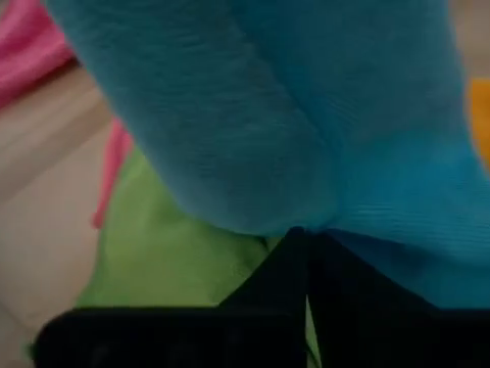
fingertip offset to the sky blue towel at pixel (x=287, y=98): left 8 mm / up 47 mm / back 1 mm
Cam view up-or-down from the gripper axis for the small pink towel at pixel (x=9, y=56): up
the small pink towel at pixel (x=9, y=56) horizontal side vs hand: left
the small pink towel at pixel (x=9, y=56) along-axis offset from the gripper tips: 230 mm
